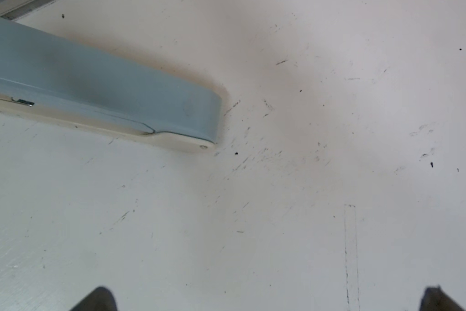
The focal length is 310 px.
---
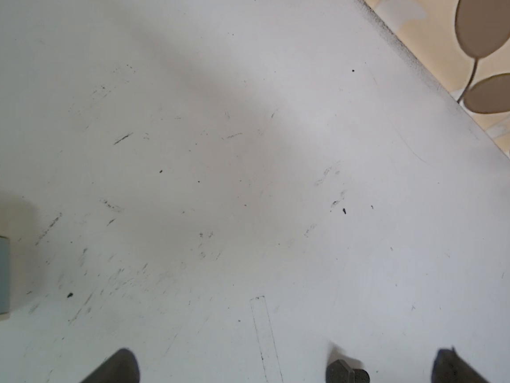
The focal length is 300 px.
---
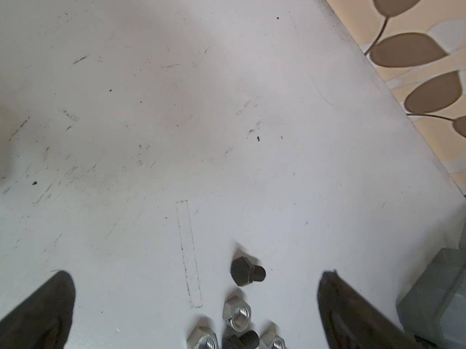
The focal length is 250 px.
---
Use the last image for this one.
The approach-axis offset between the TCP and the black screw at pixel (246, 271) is 3.7 inches.
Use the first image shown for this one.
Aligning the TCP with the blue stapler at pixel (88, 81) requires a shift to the left.
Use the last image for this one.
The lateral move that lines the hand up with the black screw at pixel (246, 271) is 1.9 inches right.
